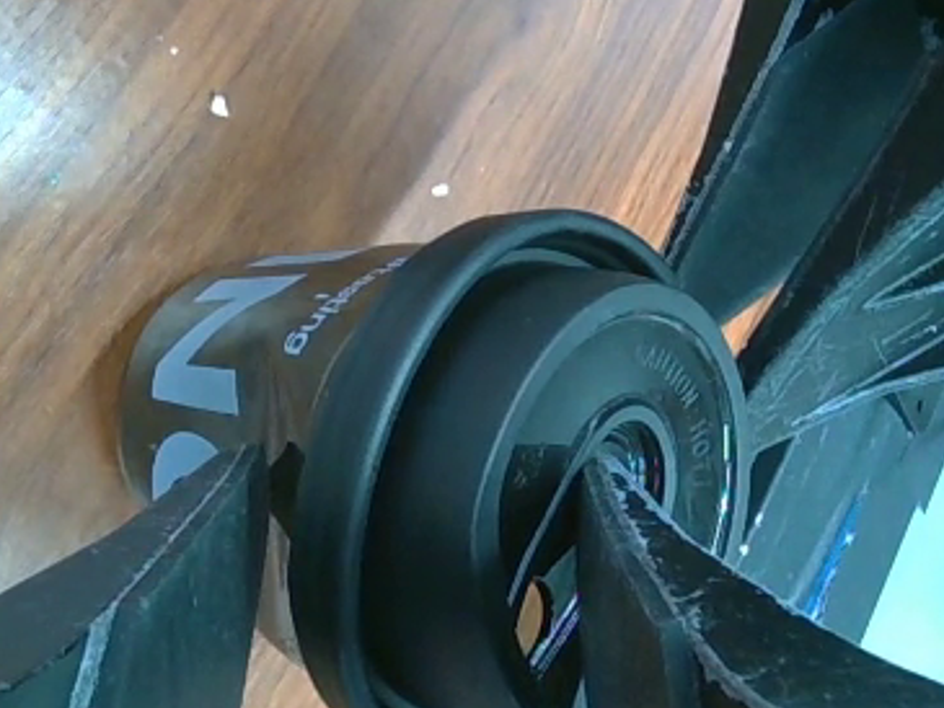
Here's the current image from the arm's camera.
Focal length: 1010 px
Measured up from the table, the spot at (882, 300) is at 12.3 centimetres.
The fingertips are 8.3 centimetres off the table.
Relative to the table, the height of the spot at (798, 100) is 10.5 centimetres.
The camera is 19.5 centimetres above the table.
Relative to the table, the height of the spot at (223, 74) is 0.0 centimetres.
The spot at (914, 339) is 12.2 centimetres above the table.
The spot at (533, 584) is 10.7 centimetres above the table.
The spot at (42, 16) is 0.0 centimetres above the table.
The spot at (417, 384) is 9.6 centimetres above the table.
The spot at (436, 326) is 9.7 centimetres above the table.
